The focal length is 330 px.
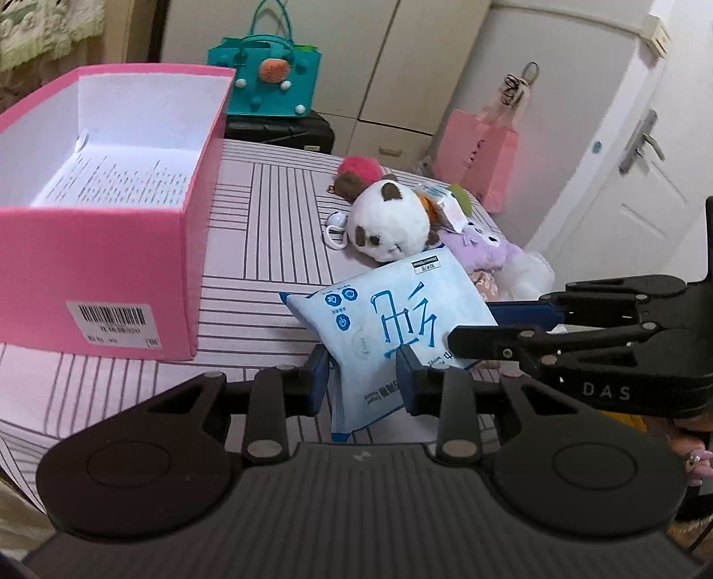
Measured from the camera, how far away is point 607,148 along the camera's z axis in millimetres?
627

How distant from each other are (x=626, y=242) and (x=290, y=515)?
1.30 m

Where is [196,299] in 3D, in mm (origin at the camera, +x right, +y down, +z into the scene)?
(-96, 14, 180)

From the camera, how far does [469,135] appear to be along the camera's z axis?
942 millimetres

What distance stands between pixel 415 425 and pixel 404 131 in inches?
46.61

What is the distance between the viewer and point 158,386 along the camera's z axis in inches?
6.08

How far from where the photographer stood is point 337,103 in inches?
39.76

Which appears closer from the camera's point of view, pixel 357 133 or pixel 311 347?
pixel 311 347

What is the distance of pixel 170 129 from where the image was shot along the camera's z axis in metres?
0.31

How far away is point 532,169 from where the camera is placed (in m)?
0.80

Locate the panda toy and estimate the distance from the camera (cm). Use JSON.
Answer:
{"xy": [388, 227], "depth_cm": 25.0}

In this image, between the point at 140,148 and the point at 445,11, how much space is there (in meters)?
1.07

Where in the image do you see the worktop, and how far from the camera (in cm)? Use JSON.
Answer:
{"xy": [268, 232], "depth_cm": 28.4}

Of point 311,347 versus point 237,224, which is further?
point 237,224

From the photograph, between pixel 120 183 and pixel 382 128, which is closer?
pixel 120 183

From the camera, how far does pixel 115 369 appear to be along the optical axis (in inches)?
5.90

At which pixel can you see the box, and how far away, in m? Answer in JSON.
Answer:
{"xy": [112, 250], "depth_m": 0.099}

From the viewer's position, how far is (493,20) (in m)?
0.89

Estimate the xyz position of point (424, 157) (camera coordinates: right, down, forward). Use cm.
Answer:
(27.0, -48.4, 128.8)

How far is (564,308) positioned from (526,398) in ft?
0.36

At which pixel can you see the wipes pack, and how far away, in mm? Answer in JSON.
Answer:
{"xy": [392, 321], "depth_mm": 151}
